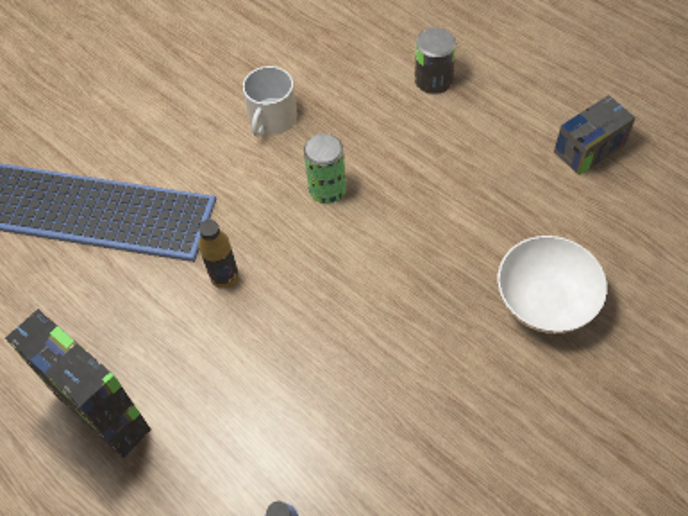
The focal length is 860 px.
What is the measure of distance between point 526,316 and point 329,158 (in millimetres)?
410

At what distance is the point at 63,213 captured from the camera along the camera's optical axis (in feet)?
4.95

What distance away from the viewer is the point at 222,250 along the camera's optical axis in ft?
4.42

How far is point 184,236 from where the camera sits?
1.47 m

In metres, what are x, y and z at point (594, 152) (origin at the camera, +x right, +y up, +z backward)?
(0.438, 0.185, -1.481)

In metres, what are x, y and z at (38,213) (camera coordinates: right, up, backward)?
(-0.524, 0.078, -1.508)

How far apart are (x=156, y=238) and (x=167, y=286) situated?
0.09 meters

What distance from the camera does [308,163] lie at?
1424 millimetres

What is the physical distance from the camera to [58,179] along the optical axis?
154.3cm

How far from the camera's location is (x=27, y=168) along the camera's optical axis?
5.123ft

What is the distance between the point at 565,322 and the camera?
1.36 meters

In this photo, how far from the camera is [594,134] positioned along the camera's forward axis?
1.47 metres

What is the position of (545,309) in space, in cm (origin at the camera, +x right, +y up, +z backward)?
(32.7, -8.4, -138.5)

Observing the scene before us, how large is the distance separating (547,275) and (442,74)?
43.4 centimetres

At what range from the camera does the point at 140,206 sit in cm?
151.0
